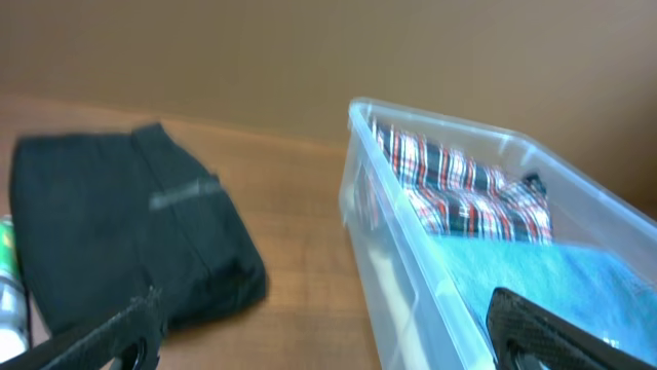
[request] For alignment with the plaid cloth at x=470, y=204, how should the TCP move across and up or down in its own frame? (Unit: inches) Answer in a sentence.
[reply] Aligning the claw with the plaid cloth at x=470, y=204 in the gripper frame takes 6.0 inches right and 4.0 inches down.
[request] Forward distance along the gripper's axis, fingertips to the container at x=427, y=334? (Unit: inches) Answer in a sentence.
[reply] It's 2.5 inches.
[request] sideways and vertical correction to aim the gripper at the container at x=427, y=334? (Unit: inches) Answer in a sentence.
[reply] Go 2.2 inches right and 3.4 inches down.
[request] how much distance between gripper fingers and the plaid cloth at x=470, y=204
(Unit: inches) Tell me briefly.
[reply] Something like 12.0 inches.
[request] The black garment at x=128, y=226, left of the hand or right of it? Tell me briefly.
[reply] Left.
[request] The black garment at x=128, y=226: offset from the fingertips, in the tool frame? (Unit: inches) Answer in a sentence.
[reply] The gripper should go 6.7 inches left, 3.3 inches down and 6.6 inches forward.
